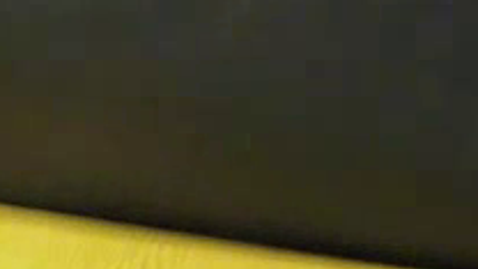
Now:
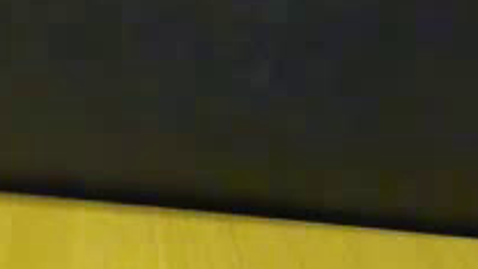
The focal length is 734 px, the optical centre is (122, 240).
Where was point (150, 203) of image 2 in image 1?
out of view
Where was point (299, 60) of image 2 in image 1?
out of view
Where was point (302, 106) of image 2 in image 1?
out of view
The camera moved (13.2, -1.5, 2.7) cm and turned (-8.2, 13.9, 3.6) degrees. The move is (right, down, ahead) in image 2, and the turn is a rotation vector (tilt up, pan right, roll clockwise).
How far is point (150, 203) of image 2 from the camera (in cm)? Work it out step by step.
Match in image 1: out of view, so can't triangulate
Depth by eye ≈ 34.2 cm
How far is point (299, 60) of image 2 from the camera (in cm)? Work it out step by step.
Match in image 1: out of view, so can't triangulate
Depth by eye ≈ 28.9 cm
